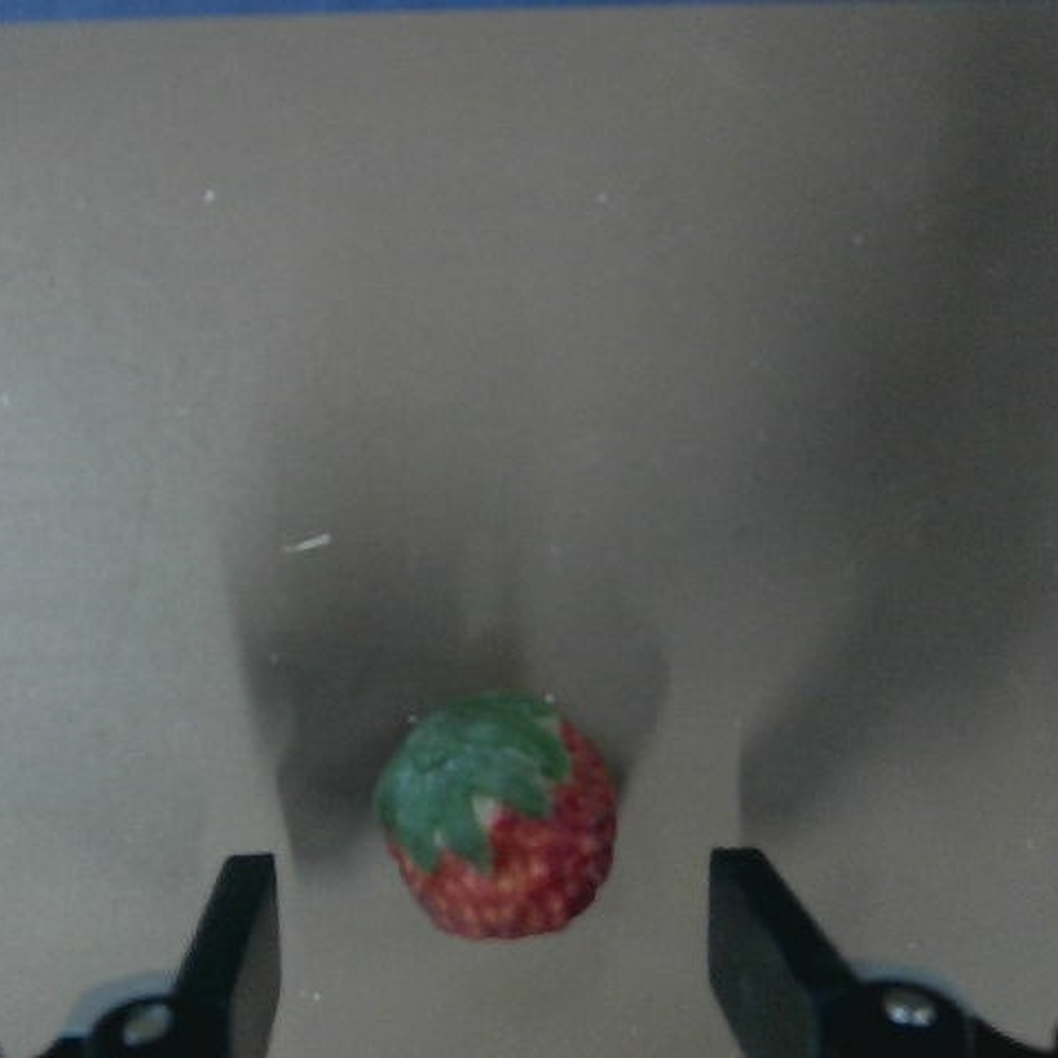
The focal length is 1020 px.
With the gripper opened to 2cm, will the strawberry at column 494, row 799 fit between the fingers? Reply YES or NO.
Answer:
NO
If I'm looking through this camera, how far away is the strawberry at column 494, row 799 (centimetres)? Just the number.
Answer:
13.0
